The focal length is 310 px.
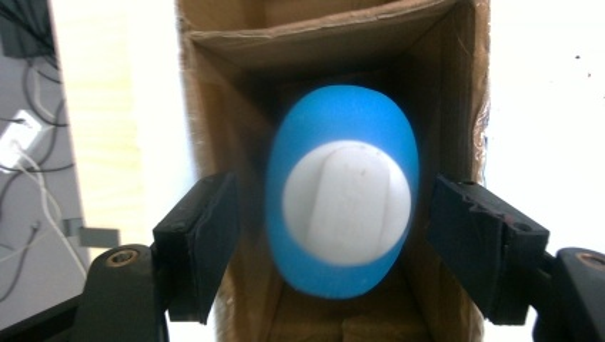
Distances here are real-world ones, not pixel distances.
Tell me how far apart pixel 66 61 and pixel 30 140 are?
3.330 ft

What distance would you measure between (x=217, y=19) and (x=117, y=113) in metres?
0.236

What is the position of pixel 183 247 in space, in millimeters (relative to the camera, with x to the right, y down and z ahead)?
(-25, 16, 66)

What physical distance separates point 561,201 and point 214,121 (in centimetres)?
29.2

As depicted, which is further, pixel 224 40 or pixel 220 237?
pixel 224 40

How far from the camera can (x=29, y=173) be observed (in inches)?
41.85

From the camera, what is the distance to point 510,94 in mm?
251

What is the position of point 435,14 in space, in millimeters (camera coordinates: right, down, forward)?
(47, -56, 109)

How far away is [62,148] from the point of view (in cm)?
103.8

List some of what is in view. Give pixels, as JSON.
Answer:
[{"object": "blue bottle", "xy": [341, 201]}]

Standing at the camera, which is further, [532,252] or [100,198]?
[100,198]

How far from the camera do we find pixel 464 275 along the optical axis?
0.078m

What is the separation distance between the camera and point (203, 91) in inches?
4.34

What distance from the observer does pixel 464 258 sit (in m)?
0.078

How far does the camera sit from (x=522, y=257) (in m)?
0.064

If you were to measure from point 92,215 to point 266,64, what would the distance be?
0.284m

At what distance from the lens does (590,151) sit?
25.1 centimetres

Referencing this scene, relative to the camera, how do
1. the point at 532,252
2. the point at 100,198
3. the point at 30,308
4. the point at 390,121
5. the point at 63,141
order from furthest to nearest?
the point at 30,308
the point at 63,141
the point at 100,198
the point at 390,121
the point at 532,252
